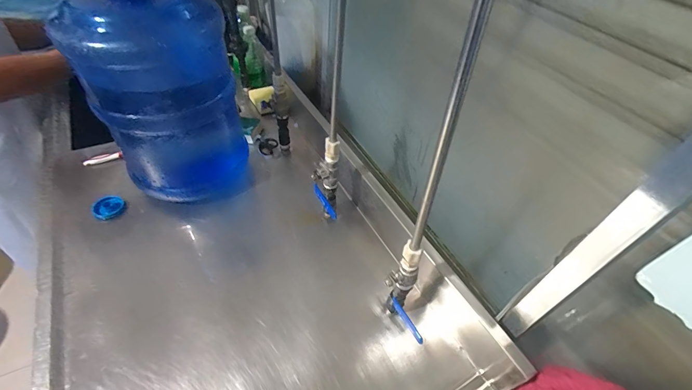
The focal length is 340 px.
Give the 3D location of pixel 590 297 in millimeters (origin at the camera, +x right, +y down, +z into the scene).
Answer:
(441, 185, 604)

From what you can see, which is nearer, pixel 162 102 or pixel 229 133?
pixel 162 102

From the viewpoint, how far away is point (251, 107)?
1.047 metres

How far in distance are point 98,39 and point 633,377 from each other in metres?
0.967

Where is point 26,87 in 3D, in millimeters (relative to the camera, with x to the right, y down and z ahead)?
(-703, -237, 739)

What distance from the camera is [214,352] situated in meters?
0.537

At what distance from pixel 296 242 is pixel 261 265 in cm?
8.6

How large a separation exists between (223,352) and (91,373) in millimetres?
188

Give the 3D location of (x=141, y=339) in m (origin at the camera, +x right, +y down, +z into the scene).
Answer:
(-0.333, 0.235, 0.548)

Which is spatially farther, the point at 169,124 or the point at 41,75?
the point at 41,75

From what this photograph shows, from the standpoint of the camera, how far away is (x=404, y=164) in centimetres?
72.4

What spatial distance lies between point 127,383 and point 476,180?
0.750 m

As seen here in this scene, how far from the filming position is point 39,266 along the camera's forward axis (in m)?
1.021

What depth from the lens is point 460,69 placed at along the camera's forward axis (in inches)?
10.30

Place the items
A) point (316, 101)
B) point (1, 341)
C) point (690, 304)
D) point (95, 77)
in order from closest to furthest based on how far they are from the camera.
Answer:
point (690, 304), point (95, 77), point (316, 101), point (1, 341)

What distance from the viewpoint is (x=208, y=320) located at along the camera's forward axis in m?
0.581

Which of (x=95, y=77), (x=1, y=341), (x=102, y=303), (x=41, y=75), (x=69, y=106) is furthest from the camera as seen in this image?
(x=1, y=341)

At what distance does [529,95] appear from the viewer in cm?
65.4

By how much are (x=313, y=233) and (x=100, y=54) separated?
46.4 centimetres

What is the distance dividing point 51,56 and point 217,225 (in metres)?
0.498

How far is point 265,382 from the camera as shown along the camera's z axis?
1.714ft

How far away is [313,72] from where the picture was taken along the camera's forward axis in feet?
3.254

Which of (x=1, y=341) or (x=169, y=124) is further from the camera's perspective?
(x=1, y=341)
